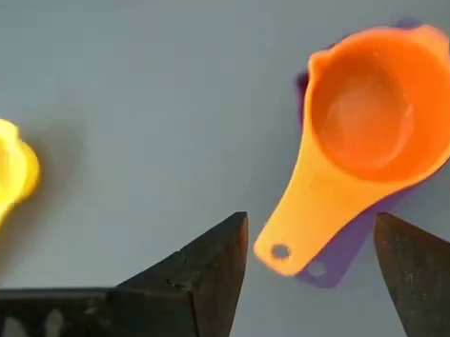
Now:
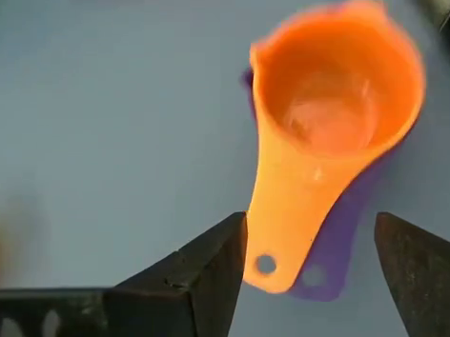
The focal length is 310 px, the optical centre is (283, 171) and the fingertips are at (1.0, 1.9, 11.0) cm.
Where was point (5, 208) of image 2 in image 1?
[52, 127]
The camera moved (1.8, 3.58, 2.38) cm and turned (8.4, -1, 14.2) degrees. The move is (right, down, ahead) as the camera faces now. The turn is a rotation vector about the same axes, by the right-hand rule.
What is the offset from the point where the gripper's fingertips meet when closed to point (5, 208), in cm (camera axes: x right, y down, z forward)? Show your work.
Same point in image 1: (52, 127)
Lens distortion: small
Corrected for the turn = (52, 127) rotated by (-8.4, 1, -14.2) degrees = (61, 229)
Parallax in x = 61 − 5 = 56 px
Pixels from centre = 61 − 283 = -222 px
Depth = (focal length × move right − pixels from centre × move ahead) / parallax = (310 × 1.8 − (-222) × 2.38) / 56 = (558 − (-528.36)) / 56 = 1086.36 / 56 = 19.4 cm
Right of the camera ≈ -17.7 cm
Down from the camera ≈ 2.3 cm
Offset = (right, down, depth) − fingertips = (-17.7, 2.3, 19.4) − (1.0, 1.9, 11.0) = (-18.7, 0.4, 8.4) cm
Between the fingers? no
